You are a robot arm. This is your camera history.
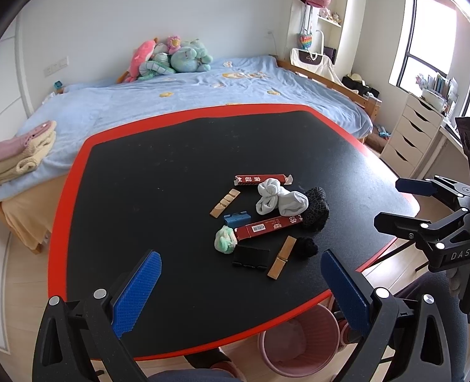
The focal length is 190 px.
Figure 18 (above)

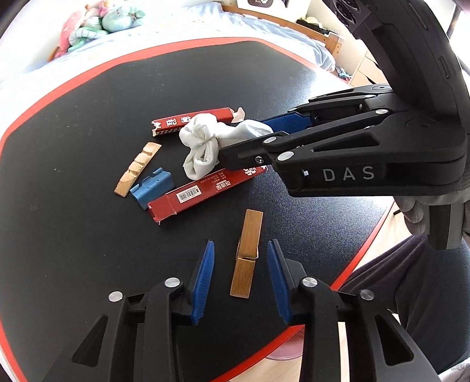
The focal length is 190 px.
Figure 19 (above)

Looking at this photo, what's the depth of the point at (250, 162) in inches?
~4.8 in

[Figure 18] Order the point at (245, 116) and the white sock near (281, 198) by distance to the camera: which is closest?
the white sock near (281, 198)

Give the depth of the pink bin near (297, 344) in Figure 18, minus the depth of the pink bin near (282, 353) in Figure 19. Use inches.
6.1 in

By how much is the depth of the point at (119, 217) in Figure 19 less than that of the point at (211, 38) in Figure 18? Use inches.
42.2 in

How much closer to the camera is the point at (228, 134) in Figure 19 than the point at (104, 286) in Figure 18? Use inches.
1.8 in

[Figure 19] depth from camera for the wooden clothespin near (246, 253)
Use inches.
~4.7 in

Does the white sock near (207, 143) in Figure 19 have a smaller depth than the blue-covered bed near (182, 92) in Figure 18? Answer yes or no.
yes

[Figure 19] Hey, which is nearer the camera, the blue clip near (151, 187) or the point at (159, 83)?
the blue clip near (151, 187)

